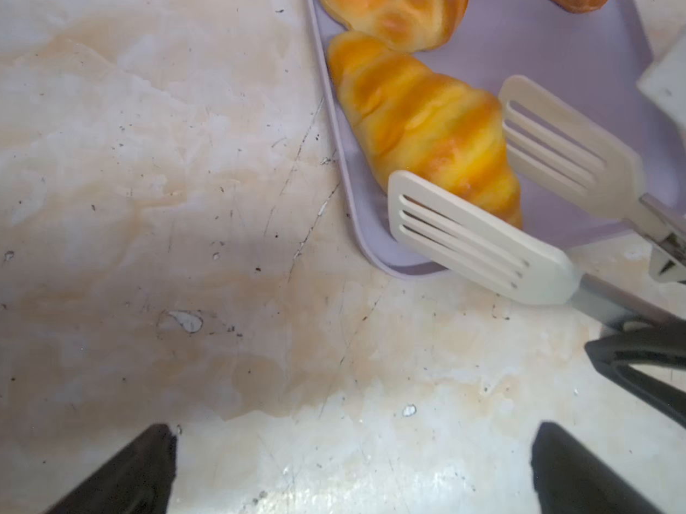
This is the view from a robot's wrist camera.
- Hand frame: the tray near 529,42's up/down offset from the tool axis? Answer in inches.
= 3.3 up
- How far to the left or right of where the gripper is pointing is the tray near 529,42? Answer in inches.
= 5.3 right
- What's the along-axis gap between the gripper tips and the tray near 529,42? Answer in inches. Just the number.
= 9.5
